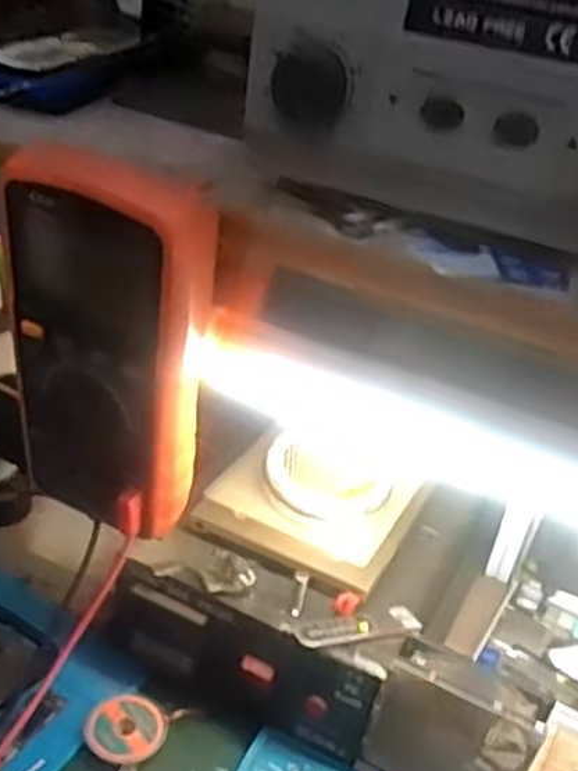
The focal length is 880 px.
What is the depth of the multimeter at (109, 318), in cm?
39.1
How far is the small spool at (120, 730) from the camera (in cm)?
49.3
